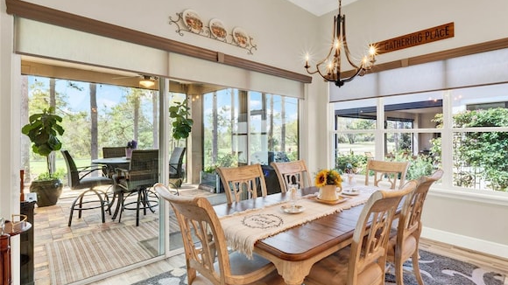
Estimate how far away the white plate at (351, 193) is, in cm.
252.8
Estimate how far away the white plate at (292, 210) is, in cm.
192.8
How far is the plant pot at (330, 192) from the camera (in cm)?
221.9
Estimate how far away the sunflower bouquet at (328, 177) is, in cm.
216.6
